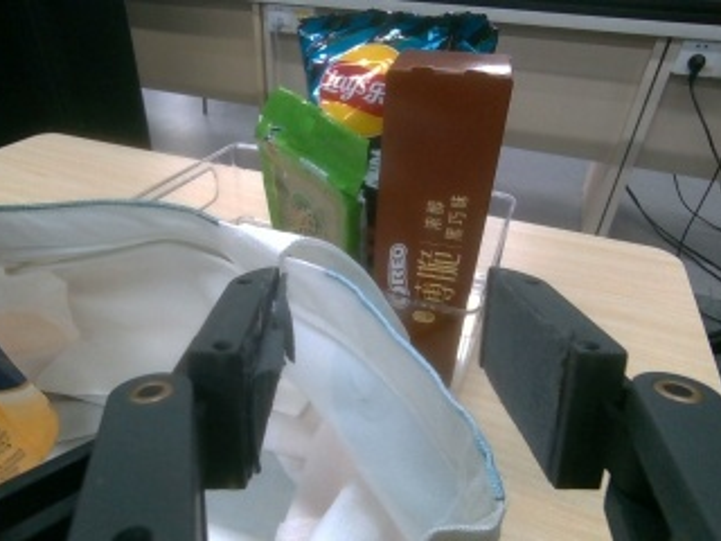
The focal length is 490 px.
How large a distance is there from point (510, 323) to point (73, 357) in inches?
11.21

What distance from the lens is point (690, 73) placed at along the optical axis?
1.272 meters

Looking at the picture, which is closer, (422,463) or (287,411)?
(422,463)

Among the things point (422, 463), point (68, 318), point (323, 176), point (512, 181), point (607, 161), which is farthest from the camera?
point (512, 181)

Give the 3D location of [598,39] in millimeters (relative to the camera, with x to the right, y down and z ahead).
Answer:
(628, -613, 1325)

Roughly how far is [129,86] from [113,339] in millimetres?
1312

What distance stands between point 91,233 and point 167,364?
0.103 m

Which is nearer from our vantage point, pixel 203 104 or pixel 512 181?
pixel 512 181

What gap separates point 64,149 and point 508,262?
56.5 centimetres

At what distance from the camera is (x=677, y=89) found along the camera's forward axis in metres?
1.312

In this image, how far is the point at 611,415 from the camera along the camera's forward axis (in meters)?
0.073

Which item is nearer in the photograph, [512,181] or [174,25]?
[174,25]

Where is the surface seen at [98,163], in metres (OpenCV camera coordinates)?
(-0.324, -0.132, 0.588)

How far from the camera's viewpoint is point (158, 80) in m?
1.821

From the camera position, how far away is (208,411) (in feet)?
0.230

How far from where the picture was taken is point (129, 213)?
0.199 m

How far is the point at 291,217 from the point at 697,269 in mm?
1731

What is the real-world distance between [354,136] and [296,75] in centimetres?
152.2

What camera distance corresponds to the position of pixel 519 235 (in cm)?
48.4

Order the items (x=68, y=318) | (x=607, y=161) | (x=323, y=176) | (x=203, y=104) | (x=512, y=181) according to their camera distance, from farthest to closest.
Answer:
(x=203, y=104) > (x=512, y=181) > (x=607, y=161) > (x=68, y=318) > (x=323, y=176)

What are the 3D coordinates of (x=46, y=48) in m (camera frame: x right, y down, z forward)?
(-0.860, -0.607, 1.292)

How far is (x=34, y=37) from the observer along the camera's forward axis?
1.259 m

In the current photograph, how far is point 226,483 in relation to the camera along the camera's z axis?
2.90 inches
